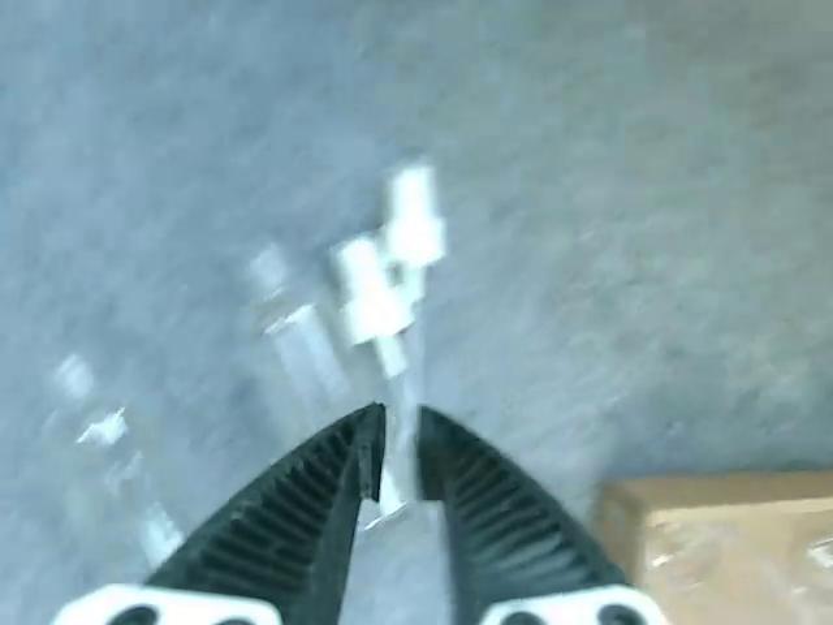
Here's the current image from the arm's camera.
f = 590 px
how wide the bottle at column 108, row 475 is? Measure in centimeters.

about 4.5 centimeters

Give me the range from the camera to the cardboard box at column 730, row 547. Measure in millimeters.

about 267 millimeters

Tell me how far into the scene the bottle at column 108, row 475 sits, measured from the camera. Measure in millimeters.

about 241 millimeters

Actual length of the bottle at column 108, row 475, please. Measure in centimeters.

about 9.4 centimeters

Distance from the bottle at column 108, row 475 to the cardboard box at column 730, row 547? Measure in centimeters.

about 27.2 centimeters

